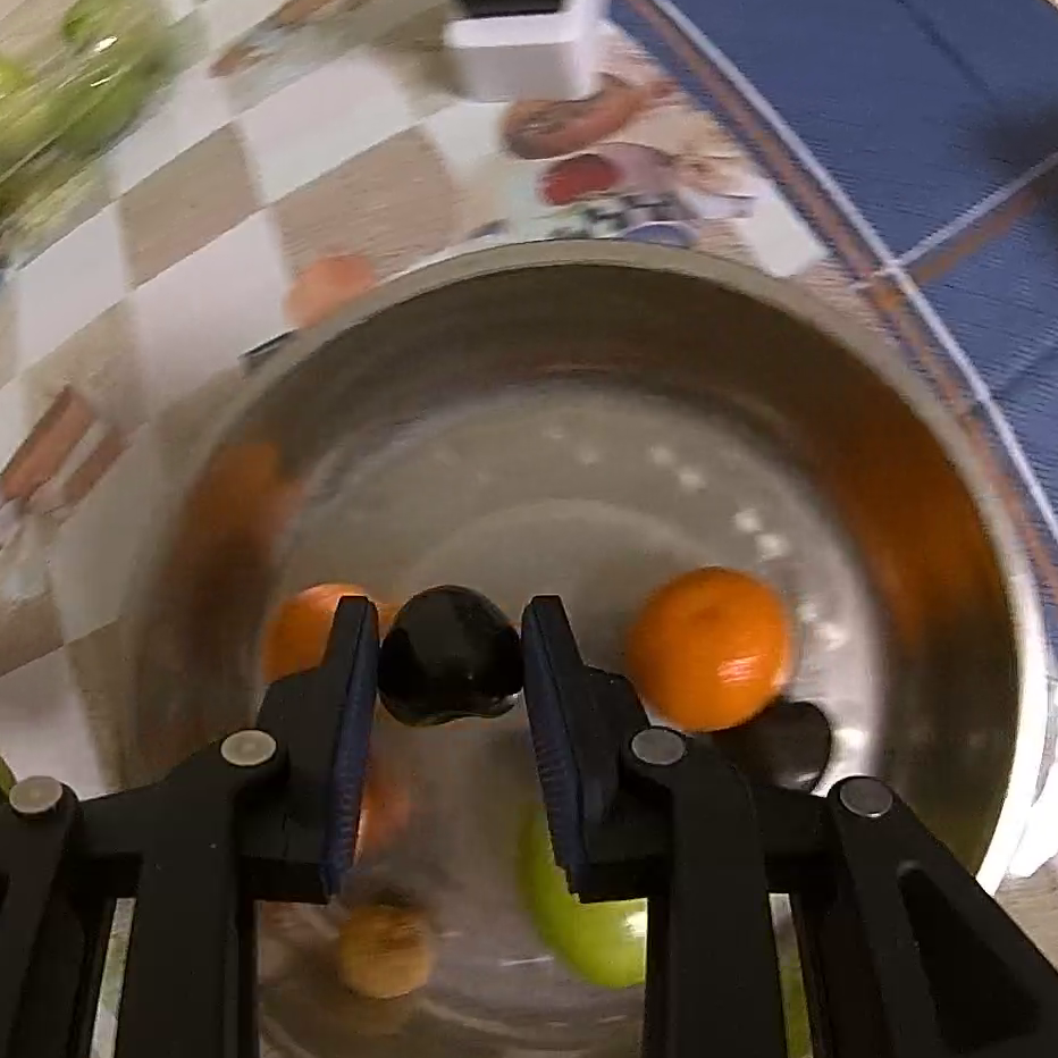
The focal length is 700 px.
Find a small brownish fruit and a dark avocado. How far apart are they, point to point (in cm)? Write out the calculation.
Small brownish fruit: at (384, 948), depth ≈ 14.2 cm
Dark avocado: at (452, 670), depth ≈ 11.6 cm
Difference across the image ≈ 9.1 cm
Depth difference = 14.2 - 11.6 = 2.6 cm
Total distance = √(difference across the image² + depth difference²) = √(9.1² + 2.6²) = 9.5 cm
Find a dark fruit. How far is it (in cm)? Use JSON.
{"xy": [792, 744], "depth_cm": 13.1}
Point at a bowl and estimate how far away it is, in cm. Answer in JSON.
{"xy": [560, 295], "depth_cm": 17.4}
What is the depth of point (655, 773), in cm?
7.3
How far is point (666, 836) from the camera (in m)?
0.067
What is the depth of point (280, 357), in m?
0.185
